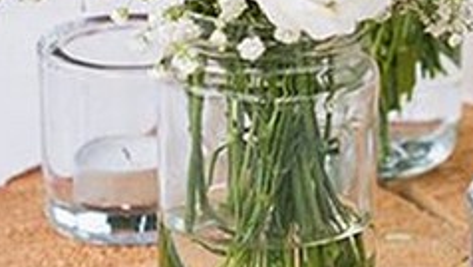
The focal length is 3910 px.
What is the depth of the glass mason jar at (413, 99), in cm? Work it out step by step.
Edges: (410, 17), (410, 179)
Physical span ≈ 6.0 cm
Span in the image = 179 - 17 = 162 px
Depth = focal length × physical span / span in the image = 3910 × 6.0 / 162 = 144.8 cm
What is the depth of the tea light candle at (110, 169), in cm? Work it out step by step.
Edges: (72, 173), (157, 173)
Physical span ≈ 3.0 cm
Span in the image = 157 - 72 = 85 px
Depth = focal length × physical span / span in the image = 3910 × 3.0 / 85 = 138.0 cm
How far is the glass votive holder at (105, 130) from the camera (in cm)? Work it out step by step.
Edges: (95, 17), (102, 244)
Physical span ≈ 8.1 cm
Span in the image = √((102 - 95)² + (244 - 17)²) = 227 px
Depth = focal length × physical span / span in the image = 3910 × 8.1 / 227 = 139.5 cm
